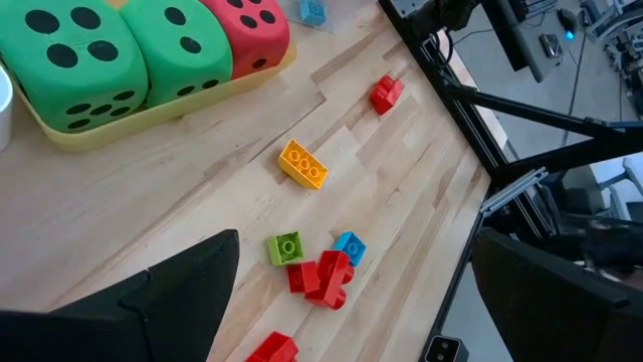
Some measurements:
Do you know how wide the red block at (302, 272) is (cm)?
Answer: To grasp the red block at (302, 272), the gripper must open about 3.3 cm.
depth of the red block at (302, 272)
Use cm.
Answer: The range from the camera to the red block at (302, 272) is 35.1 cm.
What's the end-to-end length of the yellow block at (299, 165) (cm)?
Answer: The overall length of the yellow block at (299, 165) works out to 6.2 cm.
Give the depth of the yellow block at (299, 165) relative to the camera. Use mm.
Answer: The yellow block at (299, 165) sits 392 mm from the camera.
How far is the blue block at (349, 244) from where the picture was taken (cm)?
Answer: The distance from the camera to the blue block at (349, 244) is 40.8 cm.
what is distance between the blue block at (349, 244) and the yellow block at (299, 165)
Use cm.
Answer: The blue block at (349, 244) and the yellow block at (299, 165) sit about 11.7 cm from each other.
